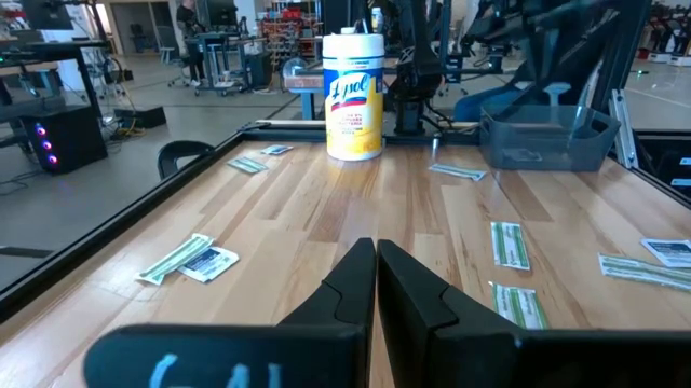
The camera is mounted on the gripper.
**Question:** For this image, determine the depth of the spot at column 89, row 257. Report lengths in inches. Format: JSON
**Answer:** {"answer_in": 15.5}

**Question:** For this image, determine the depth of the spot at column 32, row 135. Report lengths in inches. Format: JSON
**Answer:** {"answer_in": 105.4}

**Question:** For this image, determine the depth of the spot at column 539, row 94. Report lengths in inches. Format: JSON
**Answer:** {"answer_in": 26.6}

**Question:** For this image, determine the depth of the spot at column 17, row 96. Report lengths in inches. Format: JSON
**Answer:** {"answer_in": 113.4}

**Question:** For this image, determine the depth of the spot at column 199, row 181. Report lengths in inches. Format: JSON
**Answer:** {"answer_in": 22.8}

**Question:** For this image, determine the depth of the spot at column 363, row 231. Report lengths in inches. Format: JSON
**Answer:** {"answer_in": 17.0}

